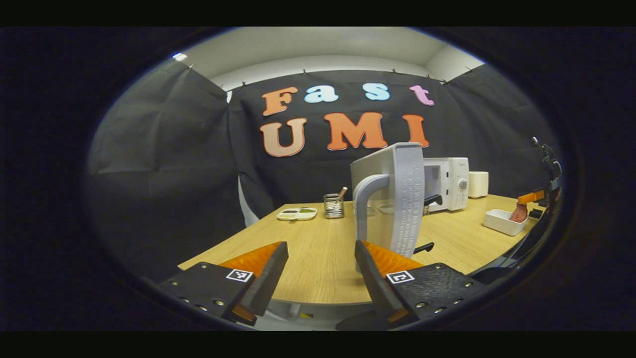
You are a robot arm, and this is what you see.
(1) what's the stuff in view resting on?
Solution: It's on a light wood-look tabletop.
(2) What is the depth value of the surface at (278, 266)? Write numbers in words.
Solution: Eleven centimetres
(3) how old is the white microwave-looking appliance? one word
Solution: Unknown
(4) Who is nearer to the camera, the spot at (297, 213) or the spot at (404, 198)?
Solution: The spot at (404, 198)
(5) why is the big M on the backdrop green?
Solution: The M isn't green, it's orange.
